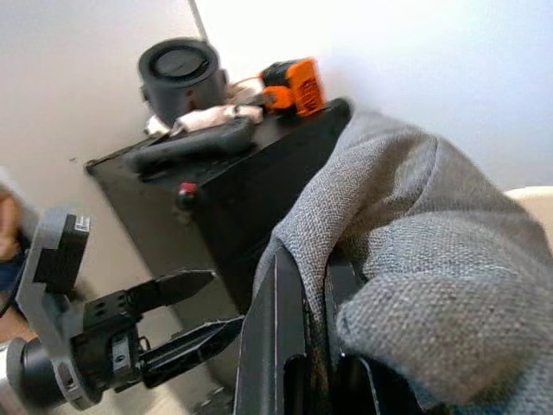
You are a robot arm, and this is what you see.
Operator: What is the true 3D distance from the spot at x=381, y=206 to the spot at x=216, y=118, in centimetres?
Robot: 57.6cm
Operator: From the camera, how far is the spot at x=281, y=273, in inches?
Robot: 3.2in
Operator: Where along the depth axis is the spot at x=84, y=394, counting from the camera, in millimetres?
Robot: 205mm
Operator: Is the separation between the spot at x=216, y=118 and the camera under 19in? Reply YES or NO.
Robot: NO
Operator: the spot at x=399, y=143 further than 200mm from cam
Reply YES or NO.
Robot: NO
